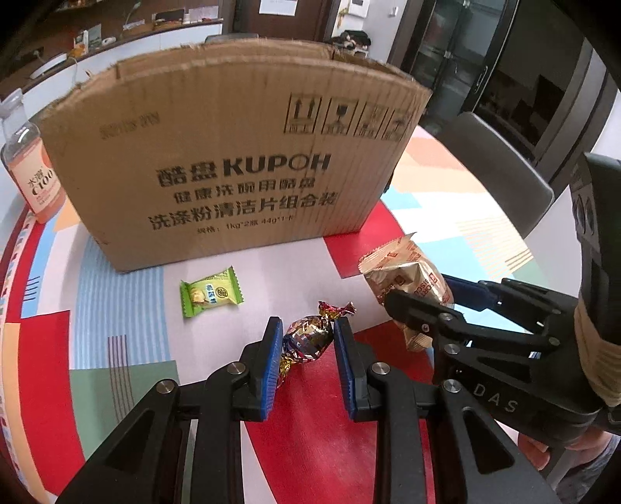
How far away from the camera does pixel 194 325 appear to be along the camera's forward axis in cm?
15.6

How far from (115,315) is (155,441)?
0.506 ft

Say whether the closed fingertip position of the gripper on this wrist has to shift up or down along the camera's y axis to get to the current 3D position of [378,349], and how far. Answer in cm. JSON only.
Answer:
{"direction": "down", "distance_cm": 3.1}

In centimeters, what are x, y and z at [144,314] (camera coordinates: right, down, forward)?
(-12.6, 3.9, 15.0)

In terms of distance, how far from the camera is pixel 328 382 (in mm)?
151

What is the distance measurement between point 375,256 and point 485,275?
7.98 inches

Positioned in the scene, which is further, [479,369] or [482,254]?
[482,254]

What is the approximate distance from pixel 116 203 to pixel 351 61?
0.760ft

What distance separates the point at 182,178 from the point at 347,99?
100 mm

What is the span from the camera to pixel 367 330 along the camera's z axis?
7.01 inches

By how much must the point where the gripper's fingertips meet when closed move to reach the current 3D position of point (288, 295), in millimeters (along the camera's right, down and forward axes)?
(-15, -10, 53)

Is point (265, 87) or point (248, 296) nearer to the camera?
point (265, 87)

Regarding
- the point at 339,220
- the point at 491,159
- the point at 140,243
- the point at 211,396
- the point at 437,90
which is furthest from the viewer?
the point at 437,90

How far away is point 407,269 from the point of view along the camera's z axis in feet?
0.462

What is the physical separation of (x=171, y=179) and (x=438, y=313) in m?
0.164

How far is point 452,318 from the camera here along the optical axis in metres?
0.101

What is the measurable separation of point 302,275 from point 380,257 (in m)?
0.069

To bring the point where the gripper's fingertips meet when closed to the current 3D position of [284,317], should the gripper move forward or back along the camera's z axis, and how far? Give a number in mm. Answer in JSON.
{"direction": "forward", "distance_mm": 42}

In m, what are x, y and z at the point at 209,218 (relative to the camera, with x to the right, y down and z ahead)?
(-0.066, -0.031, 0.149)

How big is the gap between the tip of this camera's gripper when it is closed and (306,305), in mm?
51

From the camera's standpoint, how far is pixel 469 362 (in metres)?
0.068

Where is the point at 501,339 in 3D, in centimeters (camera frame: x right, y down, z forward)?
(8.6, 3.4, 7.6)

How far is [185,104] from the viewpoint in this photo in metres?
0.079

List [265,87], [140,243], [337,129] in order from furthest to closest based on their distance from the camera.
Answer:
[140,243], [337,129], [265,87]

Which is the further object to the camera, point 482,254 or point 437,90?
point 437,90

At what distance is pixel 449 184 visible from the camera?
0.344m

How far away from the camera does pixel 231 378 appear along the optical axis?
7.1 cm
